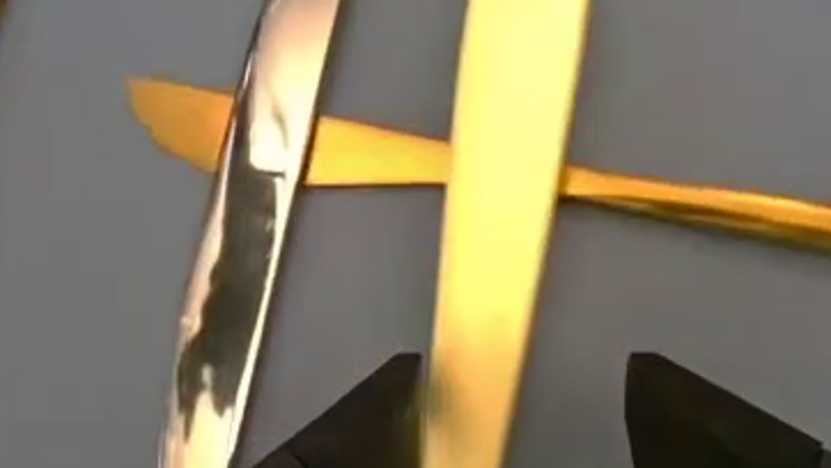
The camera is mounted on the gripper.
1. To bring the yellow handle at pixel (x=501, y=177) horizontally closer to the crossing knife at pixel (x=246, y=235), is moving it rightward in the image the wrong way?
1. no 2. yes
2
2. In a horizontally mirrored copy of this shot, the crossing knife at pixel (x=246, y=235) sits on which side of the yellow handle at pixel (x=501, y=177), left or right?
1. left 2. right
2
